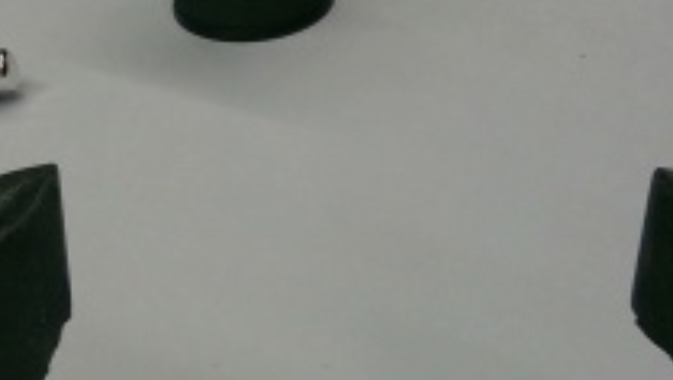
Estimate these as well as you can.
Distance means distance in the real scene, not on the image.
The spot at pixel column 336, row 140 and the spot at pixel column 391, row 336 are 4 inches apart.
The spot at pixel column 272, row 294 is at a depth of 9 inches.
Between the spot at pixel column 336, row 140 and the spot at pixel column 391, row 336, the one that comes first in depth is the spot at pixel column 391, row 336.
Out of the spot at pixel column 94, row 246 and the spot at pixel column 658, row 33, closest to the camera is the spot at pixel column 94, row 246.
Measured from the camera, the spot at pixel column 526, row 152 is 10 inches away.
